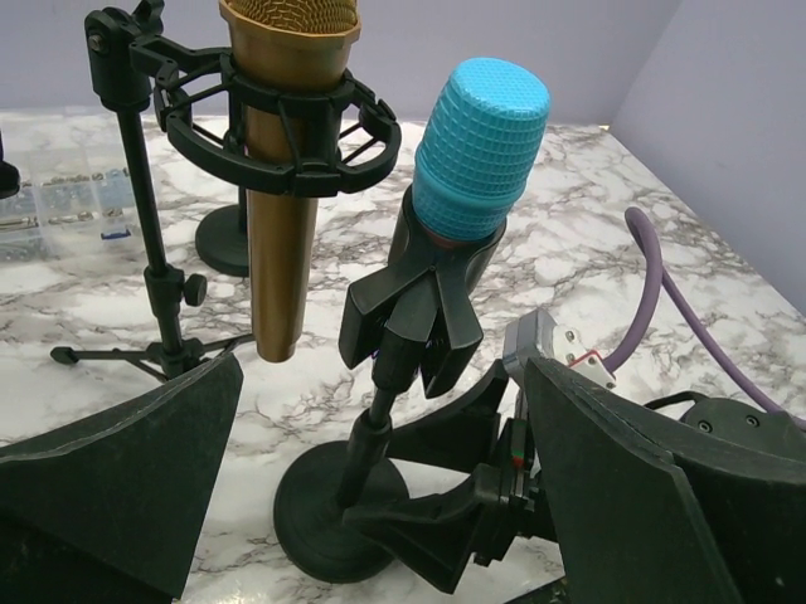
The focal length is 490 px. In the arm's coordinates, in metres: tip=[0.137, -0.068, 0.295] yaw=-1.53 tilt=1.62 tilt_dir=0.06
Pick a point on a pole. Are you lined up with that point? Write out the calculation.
Pole: at (378, 415)
Where the gripper would land if lowered vertically: (306, 597)
Gap right in the picture ≈ 0.018 m
Gap up in the picture ≈ 0.056 m
Picture right, in the arm's axes = (cos(yaw), sin(yaw)) = (cos(-1.53), sin(-1.53)) = (0.041, -0.999)
Picture up, in the arm's axes = (-sin(yaw), cos(yaw)) = (0.999, 0.041)
Move = gap right × picture right + gap up × picture up = 0.018 × (0.041, -0.999) + 0.056 × (0.999, 0.041) = (0.057, -0.016) m
New position = tip + move = (0.137, -0.068) + (0.057, -0.016) = (0.194, -0.084) m
Length of the move = √(0.057² + (-0.016)²) = 0.059 m
Lined up (within 0.02 m)? 0.059 ≥ 0.02, so no
